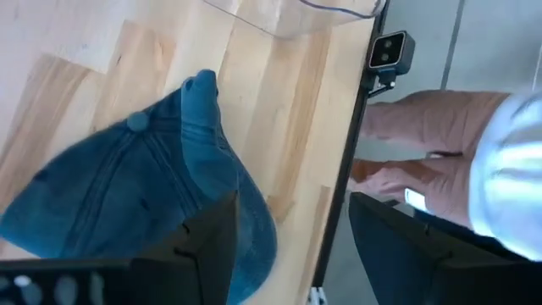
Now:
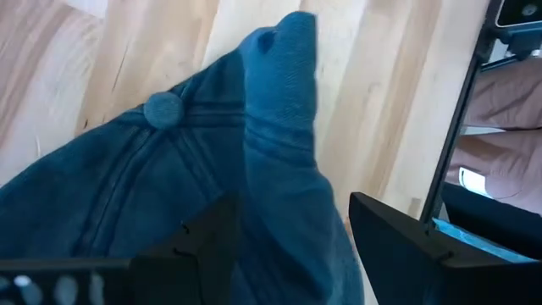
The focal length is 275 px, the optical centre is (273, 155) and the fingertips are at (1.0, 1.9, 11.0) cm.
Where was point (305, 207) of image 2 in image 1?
[214, 168]
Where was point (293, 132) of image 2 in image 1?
[202, 127]
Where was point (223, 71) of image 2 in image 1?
[173, 101]
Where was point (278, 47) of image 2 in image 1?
[194, 86]
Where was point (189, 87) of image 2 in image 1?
[153, 109]
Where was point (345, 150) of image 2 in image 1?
[261, 150]
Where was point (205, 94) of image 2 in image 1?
[162, 113]
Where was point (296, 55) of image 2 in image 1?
[202, 90]
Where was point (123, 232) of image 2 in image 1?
[113, 188]
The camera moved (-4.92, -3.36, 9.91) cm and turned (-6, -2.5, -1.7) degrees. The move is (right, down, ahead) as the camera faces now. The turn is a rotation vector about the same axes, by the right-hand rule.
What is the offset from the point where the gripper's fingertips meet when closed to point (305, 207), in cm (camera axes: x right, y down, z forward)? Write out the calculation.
Match in image 1: (214, 168)
Lens distortion: small
Without the rotation = (214, 168) rotated by (6, 2.5, 1.7) degrees = (226, 138)
Disparity in x = 226 - 305 = -79 px
Pixels from centre = 226 - 273 = -47 px
Depth = (focal length × move right - pixels from centre × move ahead) / disparity = (275 × (-4.92) - (-47) × 9.91) / (-79) = (-1353 - (-465.77)) / (-79) = -887.23 / (-79) = 11.2 cm
Right of the camera = (x - centre x) × depth / focal length = (305 - 273) × 11.2 / 275 = 1.3 cm
Down from the camera = (y - centre y) × depth / focal length = (207 - 155) × 11.2 / 275 = 2.1 cm
Offset = (right, down, depth) - fingertips = (1.3, 2.1, 11.2) - (1.0, 1.9, 11.0) = (0.3, 0.2, 0.2) cm
Would the fingertips close on that exact spot? yes
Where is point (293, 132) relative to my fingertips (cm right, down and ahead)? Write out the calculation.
Match in image 1: (202, 127)
Lens distortion: small
Without the rotation = (202, 127) rotated by (6, 2.5, 1.7) degrees = (215, 96)
Disparity in x = 215 - 293 = -78 px
Pixels from centre = 215 - 273 = -58 px
Depth = (focal length × move right - pixels from centre × move ahead) / disparity = (275 × (-4.92) - (-58) × 9.91) / (-78) = (-1353 - (-574.78)) / (-78) = -778.22 / (-78) = 10.0 cm
Right of the camera = (x - centre x) × depth / focal length = (293 - 273) × 10.0 / 275 = 0.7 cm
Down from the camera = (y - centre y) × depth / focal length = (132 - 155) × 10.0 / 275 = -0.8 cm
Offset = (right, down, depth) - fingertips = (0.7, -0.8, 10.0) - (1.0, 1.9, 11.0) = (-0.3, -2.7, -1.0) cm
Would the fingertips close on that exact spot? no
